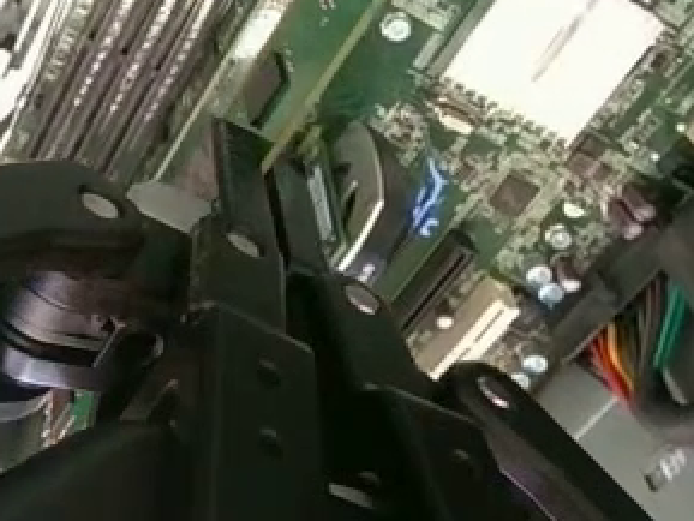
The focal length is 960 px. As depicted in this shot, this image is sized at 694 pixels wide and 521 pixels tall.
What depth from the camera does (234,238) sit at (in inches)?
5.04

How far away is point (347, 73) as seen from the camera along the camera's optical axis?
0.275 meters

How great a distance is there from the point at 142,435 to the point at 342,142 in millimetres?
178

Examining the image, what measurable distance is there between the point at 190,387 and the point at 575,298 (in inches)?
9.48

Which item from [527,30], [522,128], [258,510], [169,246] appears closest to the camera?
[258,510]

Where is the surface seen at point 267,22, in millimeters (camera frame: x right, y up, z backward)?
(-22, 66, -263)

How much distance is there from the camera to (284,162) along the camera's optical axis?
16.6 centimetres

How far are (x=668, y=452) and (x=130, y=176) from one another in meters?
0.174

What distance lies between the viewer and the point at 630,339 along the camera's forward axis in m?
0.301

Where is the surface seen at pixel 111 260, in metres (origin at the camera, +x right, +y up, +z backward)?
(-0.029, 0.000, -0.113)

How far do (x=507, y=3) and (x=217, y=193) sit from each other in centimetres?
14.3

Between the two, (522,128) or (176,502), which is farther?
(522,128)

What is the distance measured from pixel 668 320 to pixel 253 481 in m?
0.231

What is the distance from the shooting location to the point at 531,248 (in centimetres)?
31.5

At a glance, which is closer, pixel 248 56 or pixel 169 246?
pixel 169 246

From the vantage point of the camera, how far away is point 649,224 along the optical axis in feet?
0.992

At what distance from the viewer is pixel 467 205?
0.304 meters

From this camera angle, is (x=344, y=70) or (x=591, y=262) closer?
(x=344, y=70)

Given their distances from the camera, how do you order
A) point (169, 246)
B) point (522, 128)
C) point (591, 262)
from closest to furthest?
1. point (169, 246)
2. point (522, 128)
3. point (591, 262)

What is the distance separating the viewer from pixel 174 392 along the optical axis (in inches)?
3.75

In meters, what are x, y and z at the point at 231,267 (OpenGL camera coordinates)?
(-0.015, -0.001, -0.119)

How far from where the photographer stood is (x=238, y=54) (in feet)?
0.872

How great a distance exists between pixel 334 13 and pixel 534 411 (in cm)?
16.2
